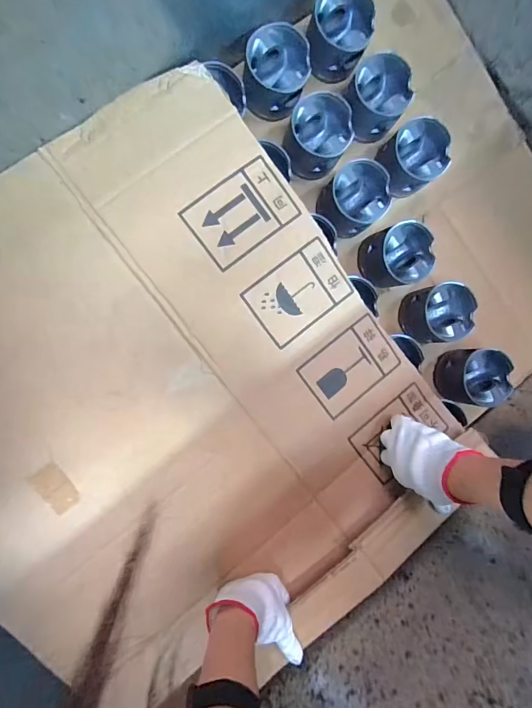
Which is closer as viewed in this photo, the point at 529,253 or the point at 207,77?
the point at 207,77

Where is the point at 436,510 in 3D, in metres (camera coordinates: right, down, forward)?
(0.229, 0.210, 0.519)

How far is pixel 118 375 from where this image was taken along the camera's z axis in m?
0.468

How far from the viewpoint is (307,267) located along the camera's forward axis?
0.511 m

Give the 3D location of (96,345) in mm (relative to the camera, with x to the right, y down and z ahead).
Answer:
(-201, -10, 459)

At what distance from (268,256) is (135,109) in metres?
0.241

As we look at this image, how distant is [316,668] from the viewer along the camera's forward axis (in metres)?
0.475

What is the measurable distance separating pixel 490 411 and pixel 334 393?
332 mm

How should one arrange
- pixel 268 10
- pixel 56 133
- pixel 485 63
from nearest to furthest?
pixel 56 133
pixel 268 10
pixel 485 63

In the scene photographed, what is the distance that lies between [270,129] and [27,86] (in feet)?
1.082

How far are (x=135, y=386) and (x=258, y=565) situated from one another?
305mm

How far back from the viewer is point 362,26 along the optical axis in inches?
21.61

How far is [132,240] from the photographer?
0.471 m

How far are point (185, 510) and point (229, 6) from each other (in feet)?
2.090

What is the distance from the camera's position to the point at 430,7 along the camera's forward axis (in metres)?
0.621

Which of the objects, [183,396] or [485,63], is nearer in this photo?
[183,396]

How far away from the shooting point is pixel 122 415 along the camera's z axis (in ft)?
1.559

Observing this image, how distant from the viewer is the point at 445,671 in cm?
38.0

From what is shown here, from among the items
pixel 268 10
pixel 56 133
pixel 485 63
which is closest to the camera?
pixel 56 133

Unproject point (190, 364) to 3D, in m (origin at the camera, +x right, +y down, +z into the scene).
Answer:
(-0.096, 0.013, 0.490)

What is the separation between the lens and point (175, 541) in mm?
510

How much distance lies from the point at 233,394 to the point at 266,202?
0.250 m
